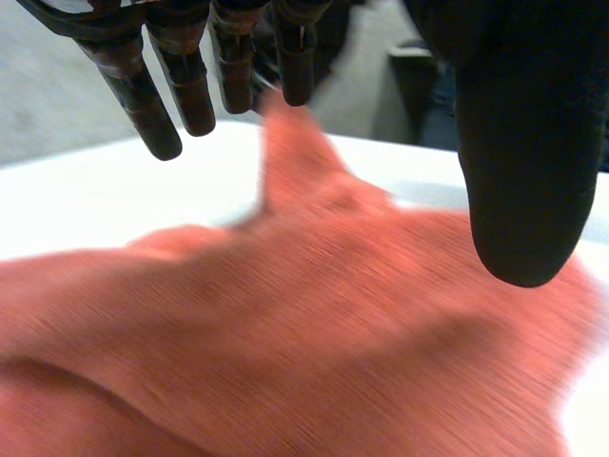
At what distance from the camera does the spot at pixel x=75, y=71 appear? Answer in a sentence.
The spot at pixel x=75, y=71 sits 0.701 metres from the camera.
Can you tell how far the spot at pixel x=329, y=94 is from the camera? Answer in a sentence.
The range from the camera to the spot at pixel x=329, y=94 is 1.390 metres.
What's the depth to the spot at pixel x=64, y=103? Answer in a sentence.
In camera coordinates, the spot at pixel x=64, y=103 has a depth of 0.700 metres.
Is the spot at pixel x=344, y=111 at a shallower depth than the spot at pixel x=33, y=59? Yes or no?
No.
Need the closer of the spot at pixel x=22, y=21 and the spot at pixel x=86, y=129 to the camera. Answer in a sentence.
Of the spot at pixel x=22, y=21 and the spot at pixel x=86, y=129, nearest the camera position is the spot at pixel x=22, y=21.
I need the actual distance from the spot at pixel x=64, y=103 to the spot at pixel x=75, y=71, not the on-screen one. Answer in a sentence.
The distance of the spot at pixel x=64, y=103 from the spot at pixel x=75, y=71 is about 0.063 metres.
